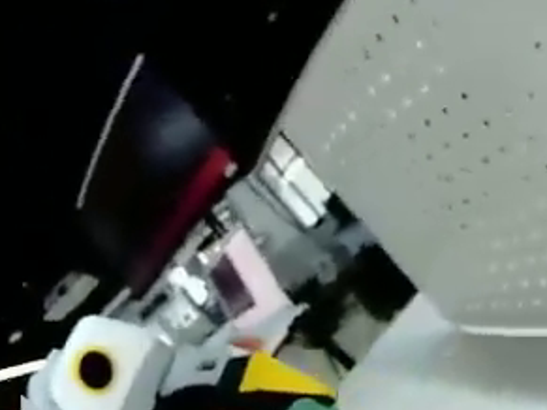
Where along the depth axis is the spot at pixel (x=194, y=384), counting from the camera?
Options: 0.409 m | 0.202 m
0.202 m
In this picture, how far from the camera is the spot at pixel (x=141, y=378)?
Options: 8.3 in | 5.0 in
8.3 in
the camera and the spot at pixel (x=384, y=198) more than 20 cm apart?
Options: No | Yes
Yes
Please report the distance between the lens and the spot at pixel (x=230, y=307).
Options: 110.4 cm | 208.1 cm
110.4 cm
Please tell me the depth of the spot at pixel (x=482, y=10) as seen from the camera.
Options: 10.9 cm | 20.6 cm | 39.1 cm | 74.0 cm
20.6 cm
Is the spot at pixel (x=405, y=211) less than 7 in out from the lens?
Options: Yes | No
No
